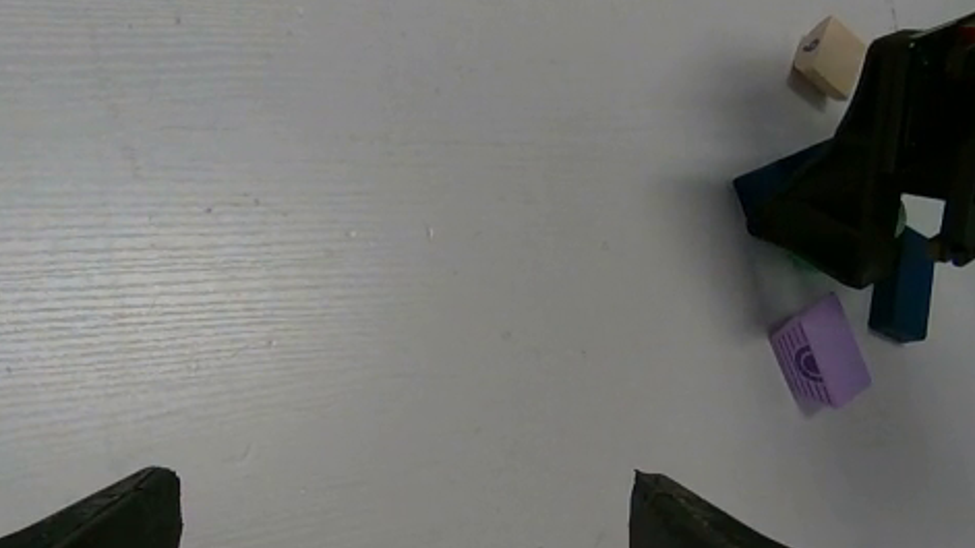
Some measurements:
If you ran np.flipud on the photo, which side would the blue block near x=903, y=298 appear on, right or left?
Right
To set a sponge in the opposite half of the image from the lilac block near x=824, y=369, should the robot put it in the left or right half?
Left
Should someone behind the camera, looking the same way, grab the lilac block near x=824, y=369 with their left or right hand if they want to reach across their body?
Left
Because of the blue block near x=903, y=298, which side of the frame is the safe lane, right or left?
Left
